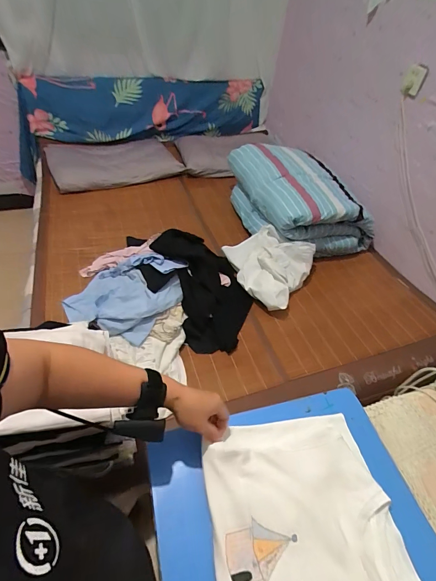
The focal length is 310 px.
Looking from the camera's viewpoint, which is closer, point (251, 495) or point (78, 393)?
point (78, 393)

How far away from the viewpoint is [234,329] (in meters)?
1.10

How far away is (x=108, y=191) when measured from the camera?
5.713 feet

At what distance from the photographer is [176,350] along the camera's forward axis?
1023mm

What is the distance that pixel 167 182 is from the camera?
1.82 meters

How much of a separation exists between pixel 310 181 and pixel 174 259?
726mm

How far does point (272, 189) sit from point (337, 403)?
40.19 inches

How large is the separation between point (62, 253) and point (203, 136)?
1392 mm

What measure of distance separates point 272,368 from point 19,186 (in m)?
2.10

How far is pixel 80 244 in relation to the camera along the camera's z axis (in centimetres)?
138.9

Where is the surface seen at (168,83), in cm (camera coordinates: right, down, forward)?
(-33.0, -138.9, 204.3)

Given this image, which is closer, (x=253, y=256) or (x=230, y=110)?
(x=253, y=256)

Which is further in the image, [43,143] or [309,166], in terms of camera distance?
[43,143]

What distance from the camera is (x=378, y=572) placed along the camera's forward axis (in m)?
0.42

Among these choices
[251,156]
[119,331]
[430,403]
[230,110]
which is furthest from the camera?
[230,110]

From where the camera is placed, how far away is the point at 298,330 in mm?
1146

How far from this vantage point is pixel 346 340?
1129mm

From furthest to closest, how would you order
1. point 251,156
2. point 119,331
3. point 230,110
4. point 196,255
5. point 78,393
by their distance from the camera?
point 230,110 > point 251,156 > point 196,255 > point 119,331 > point 78,393

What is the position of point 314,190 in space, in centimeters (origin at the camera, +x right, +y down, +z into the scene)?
(42.3, -44.3, 135.1)

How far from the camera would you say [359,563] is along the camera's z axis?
43.1cm

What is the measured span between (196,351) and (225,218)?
2.705 ft

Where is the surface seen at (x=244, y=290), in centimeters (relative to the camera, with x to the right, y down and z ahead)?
(10.6, -0.1, 122.1)

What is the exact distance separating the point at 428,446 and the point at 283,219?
0.88 metres
